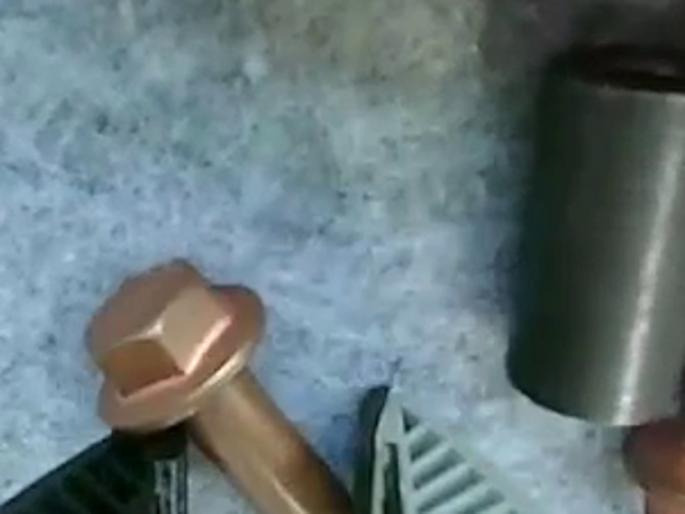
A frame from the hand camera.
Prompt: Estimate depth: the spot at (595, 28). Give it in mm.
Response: 102 mm

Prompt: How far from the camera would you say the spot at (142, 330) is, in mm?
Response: 103 mm

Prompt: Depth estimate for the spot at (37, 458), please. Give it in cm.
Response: 11.9 cm

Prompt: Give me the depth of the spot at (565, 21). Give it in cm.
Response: 10.2 cm

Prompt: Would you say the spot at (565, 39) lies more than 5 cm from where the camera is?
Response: yes

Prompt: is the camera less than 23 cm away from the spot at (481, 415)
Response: yes

